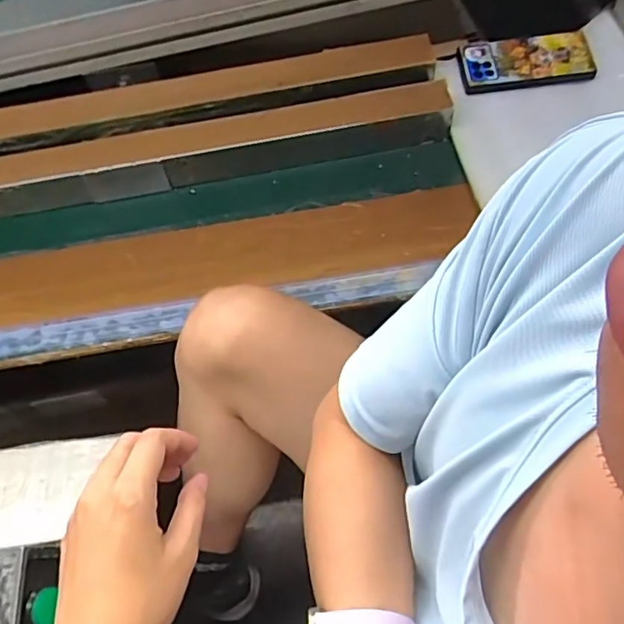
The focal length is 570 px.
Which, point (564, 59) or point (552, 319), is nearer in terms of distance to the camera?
point (552, 319)

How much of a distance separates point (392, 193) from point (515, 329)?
42.1cm

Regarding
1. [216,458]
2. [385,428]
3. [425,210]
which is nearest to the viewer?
[385,428]

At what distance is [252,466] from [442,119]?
445 millimetres

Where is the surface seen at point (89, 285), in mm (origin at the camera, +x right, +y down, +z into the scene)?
(-246, -29, 626)

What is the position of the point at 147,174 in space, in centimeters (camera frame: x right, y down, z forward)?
(-19.4, -16.3, 66.7)

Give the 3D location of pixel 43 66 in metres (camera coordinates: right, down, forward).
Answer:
(-0.335, -0.307, 0.706)

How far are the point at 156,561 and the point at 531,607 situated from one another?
0.195m

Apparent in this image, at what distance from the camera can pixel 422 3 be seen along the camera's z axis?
2.181ft

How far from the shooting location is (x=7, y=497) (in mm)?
600

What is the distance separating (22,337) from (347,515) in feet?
1.362

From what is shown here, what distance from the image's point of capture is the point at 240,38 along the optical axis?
2.274 feet

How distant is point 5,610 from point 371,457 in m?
0.355

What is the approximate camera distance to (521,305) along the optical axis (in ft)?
0.859

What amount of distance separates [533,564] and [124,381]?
77.4 centimetres

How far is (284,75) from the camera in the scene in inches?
27.26

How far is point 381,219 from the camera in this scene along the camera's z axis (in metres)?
0.641

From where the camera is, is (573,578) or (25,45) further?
(25,45)

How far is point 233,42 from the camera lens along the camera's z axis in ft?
2.283

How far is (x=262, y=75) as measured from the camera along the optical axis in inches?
27.58

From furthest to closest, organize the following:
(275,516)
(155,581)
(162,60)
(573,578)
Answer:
(275,516)
(162,60)
(155,581)
(573,578)

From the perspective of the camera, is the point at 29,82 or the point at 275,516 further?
the point at 275,516

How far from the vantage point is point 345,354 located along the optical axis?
1.731ft
